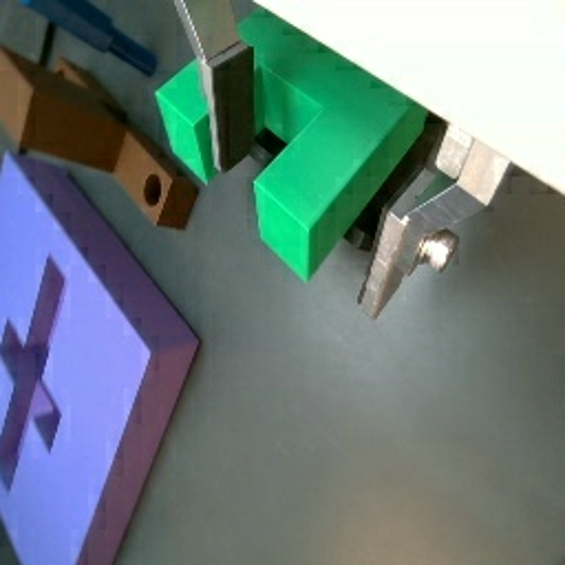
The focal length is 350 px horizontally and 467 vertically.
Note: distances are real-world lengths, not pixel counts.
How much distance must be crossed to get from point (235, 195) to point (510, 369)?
19.6 cm

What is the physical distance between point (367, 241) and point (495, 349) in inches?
3.30

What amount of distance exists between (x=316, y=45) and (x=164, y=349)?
6.90 inches

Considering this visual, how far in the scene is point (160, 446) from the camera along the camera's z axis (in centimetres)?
30.5

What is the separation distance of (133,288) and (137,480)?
12.9cm

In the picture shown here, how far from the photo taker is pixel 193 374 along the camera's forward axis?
11.24 inches

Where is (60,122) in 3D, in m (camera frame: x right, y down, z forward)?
(-0.148, -0.084, 0.236)

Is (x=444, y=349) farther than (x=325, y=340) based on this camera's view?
No

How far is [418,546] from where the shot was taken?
0.671 ft

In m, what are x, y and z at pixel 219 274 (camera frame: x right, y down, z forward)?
(-0.044, -0.006, 0.271)

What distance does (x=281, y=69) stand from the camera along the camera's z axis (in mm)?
174

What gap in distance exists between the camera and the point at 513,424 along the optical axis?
0.182m

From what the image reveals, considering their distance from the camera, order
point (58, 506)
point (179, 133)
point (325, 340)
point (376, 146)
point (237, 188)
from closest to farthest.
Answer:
point (376, 146) → point (179, 133) → point (325, 340) → point (237, 188) → point (58, 506)

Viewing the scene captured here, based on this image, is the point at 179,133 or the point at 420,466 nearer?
the point at 179,133

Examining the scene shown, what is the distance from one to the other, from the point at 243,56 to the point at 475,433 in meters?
0.189

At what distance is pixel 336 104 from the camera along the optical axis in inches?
6.36

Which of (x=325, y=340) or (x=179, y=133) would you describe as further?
(x=325, y=340)

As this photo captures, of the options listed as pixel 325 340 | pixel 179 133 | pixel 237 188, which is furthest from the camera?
pixel 237 188

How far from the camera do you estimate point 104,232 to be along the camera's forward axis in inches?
12.34

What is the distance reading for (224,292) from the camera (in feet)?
0.884

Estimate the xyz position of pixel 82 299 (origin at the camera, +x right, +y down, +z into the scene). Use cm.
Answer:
(-15.1, 0.8, 26.8)

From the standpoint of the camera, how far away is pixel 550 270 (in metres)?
0.173

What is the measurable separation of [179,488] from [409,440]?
0.638ft
